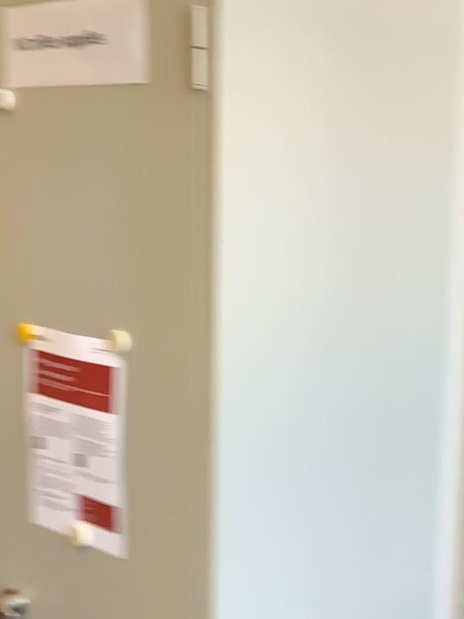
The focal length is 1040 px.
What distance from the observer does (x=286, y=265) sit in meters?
1.30

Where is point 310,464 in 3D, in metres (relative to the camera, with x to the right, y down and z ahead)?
(0.11, 0.21, 1.42)

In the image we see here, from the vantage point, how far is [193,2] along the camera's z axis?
1.17m

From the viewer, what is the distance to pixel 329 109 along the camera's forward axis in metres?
1.33

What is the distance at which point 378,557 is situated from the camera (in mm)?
1572

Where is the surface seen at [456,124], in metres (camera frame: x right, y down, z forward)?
(0.33, -0.27, 1.53)

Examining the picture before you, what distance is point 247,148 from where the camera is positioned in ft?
4.05

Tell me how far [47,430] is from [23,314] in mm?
165

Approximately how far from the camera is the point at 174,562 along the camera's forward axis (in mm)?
1289

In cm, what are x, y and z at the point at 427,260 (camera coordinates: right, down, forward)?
(29, -7, 155)

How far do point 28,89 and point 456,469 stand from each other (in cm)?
83

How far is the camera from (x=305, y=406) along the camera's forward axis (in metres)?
1.39

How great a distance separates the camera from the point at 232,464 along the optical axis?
1.30 metres

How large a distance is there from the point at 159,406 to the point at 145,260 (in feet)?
0.59

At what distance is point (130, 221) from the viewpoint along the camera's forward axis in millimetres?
1278
